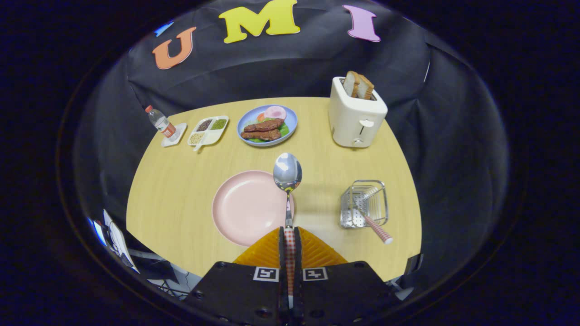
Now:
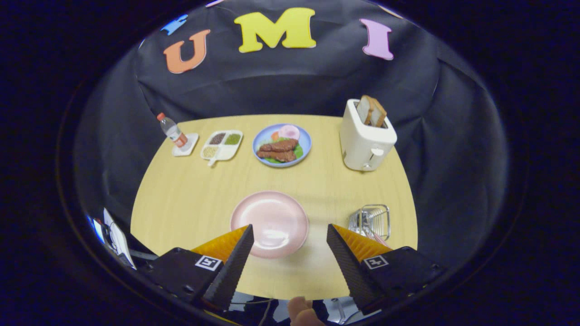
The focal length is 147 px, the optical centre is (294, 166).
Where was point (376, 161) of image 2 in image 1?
[368, 136]
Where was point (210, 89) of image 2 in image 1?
[197, 80]
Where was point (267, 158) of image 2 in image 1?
[251, 138]
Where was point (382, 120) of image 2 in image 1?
[369, 93]
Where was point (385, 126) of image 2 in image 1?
[374, 98]
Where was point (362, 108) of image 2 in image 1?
[348, 83]
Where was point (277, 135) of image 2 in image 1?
[263, 116]
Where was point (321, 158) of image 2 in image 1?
[309, 136]
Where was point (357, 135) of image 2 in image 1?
[343, 107]
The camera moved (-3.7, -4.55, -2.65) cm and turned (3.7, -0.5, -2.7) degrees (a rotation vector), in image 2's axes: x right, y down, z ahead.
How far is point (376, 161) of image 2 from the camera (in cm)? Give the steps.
Same point in image 1: (368, 136)
Lens distortion: too large to triangulate
Depth ≈ 39.3 cm
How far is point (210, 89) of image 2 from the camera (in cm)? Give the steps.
Same point in image 1: (197, 80)
Lens distortion: too large to triangulate
Depth ≈ 56.7 cm
